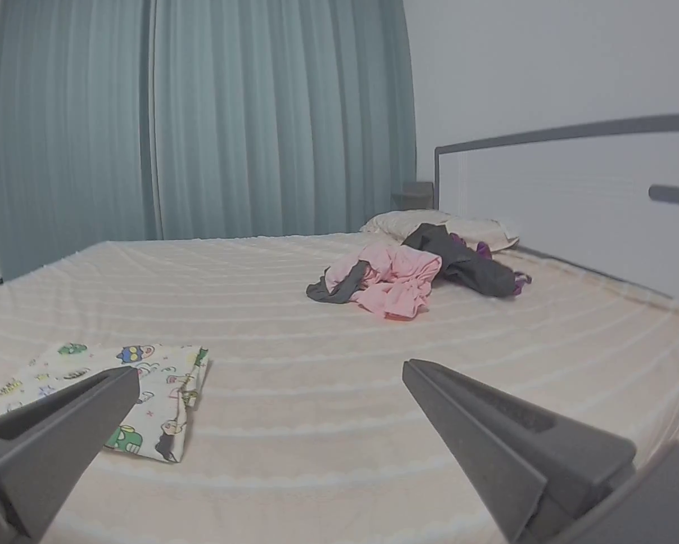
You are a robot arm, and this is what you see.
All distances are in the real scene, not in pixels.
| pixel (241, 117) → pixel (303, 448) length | 175.7 cm |
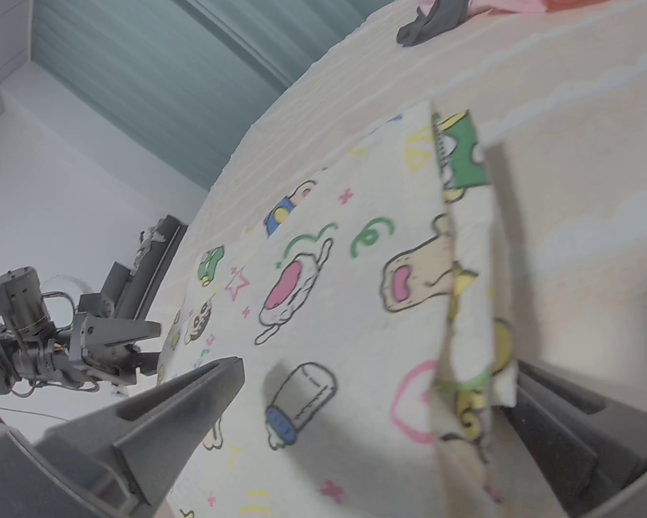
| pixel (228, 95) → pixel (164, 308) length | 157.4 cm |
